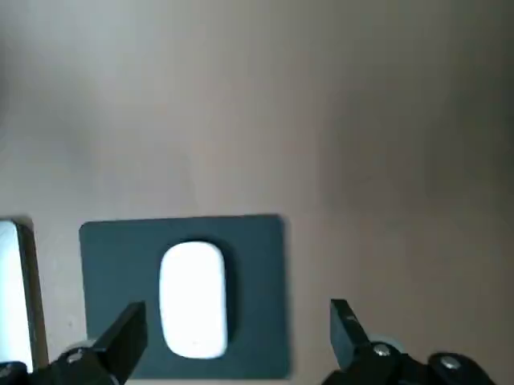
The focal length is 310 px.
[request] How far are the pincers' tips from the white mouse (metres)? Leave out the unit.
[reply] 0.149
